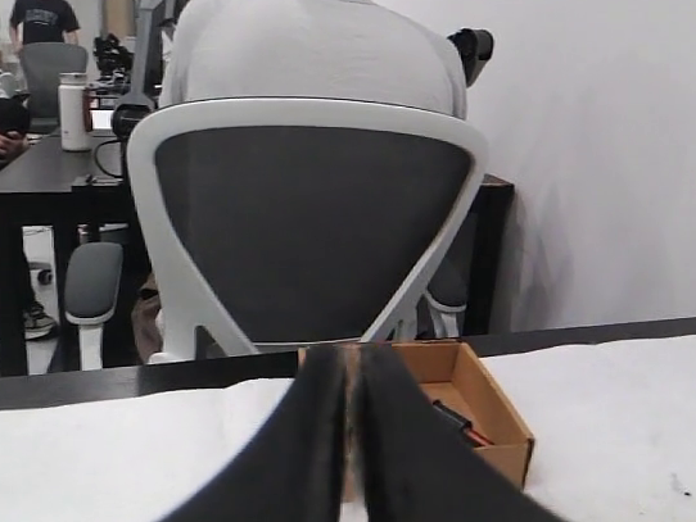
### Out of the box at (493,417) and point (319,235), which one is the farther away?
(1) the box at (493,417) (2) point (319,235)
(2)

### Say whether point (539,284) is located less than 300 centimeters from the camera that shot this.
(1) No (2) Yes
(2)

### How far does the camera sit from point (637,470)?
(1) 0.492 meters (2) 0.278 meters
(1)

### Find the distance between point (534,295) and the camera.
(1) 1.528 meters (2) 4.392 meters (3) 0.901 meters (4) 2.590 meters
(1)

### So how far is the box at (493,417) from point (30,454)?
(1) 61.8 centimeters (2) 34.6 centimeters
(2)

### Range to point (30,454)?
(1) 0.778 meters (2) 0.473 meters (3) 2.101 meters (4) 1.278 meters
(2)

